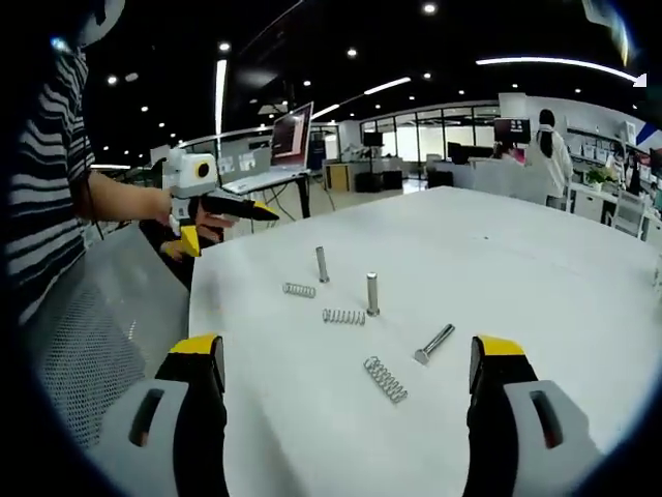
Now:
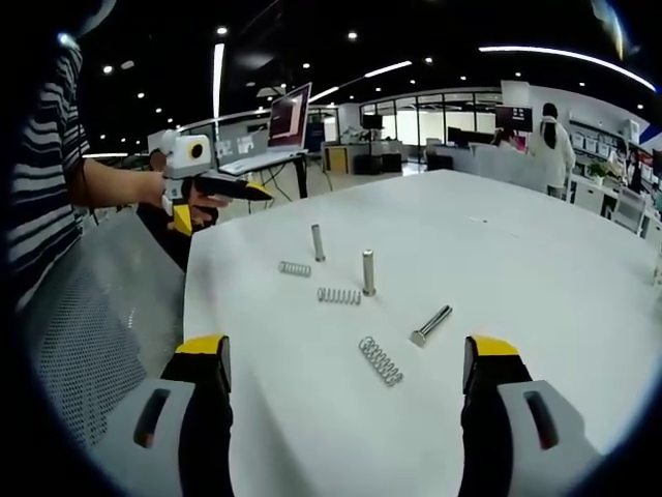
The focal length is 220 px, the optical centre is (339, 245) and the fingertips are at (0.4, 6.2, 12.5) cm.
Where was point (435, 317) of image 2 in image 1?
[438, 336]
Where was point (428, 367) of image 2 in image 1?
[432, 384]
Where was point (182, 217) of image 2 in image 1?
[189, 238]
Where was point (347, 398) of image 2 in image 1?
[353, 415]
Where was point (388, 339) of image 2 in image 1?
[392, 358]
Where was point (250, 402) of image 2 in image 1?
[251, 416]
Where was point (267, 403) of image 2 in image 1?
[269, 418]
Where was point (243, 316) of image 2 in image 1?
[249, 336]
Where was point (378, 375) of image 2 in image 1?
[383, 393]
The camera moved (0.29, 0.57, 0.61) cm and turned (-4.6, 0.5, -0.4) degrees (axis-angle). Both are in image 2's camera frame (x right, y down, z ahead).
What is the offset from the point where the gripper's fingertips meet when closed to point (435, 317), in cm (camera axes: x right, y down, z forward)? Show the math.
Same point in image 1: (438, 336)
Lens distortion: too large to triangulate
Depth by eye ≈ 20.3 cm
Right of the camera ≈ 9.9 cm
Down from the camera ≈ 7.5 cm
From the fingertips = (right, down, depth) - fingertips = (9.9, 7.5, 20.3) - (0.4, 6.2, 12.5) = (9.5, 1.3, 7.8) cm
Is that point where the fingertips would close? no
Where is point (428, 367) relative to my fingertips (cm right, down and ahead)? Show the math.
Same point in image 1: (432, 384)
Lens distortion: too large to triangulate
Depth by eye ≈ 16.0 cm
Right of the camera ≈ 7.8 cm
Down from the camera ≈ 10.7 cm
From the fingertips = (right, down, depth) - fingertips = (7.8, 10.7, 16.0) - (0.4, 6.2, 12.5) = (7.4, 4.5, 3.5) cm
Is that point where the fingertips would close? no
